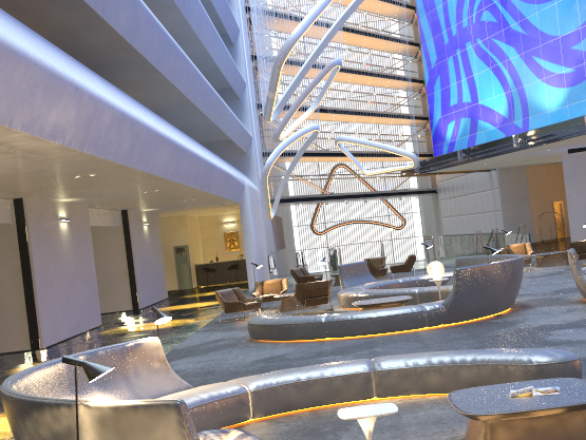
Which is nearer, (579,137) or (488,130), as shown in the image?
(579,137)

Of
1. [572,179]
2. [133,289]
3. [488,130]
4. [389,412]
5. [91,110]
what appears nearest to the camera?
[389,412]

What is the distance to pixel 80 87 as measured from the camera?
42.2ft

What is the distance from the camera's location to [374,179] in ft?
193

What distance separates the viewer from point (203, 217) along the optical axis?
48841 millimetres

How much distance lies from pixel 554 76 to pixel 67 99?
26.4 m

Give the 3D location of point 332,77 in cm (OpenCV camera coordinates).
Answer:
(150, -544, 3581)

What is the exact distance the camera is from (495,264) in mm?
16422

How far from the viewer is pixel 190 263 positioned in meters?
44.5

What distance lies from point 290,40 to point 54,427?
23769mm

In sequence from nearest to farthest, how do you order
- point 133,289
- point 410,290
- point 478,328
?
1. point 478,328
2. point 410,290
3. point 133,289

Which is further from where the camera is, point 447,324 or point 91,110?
point 447,324

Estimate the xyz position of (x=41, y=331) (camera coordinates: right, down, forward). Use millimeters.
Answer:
(-5638, 2518, 21197)

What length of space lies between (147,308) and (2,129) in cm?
2178

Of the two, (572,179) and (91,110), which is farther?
(572,179)

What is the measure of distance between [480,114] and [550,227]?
11.9 m

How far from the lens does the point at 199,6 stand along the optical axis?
2885cm

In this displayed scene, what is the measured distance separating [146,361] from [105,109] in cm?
579

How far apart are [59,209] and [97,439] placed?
61.2 feet

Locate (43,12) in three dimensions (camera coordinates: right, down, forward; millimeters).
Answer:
(-4807, -4016, 18351)

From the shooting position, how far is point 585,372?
10.1 m

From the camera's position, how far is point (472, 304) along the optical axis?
16.2 metres

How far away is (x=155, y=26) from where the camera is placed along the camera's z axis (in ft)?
65.8
